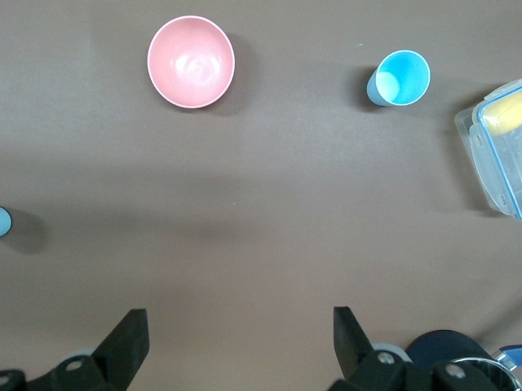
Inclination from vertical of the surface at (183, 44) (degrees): 55
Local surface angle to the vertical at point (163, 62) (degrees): 46
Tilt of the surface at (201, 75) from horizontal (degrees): 1
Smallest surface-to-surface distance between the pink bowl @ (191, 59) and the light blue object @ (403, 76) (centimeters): 20.9
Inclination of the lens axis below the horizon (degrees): 81
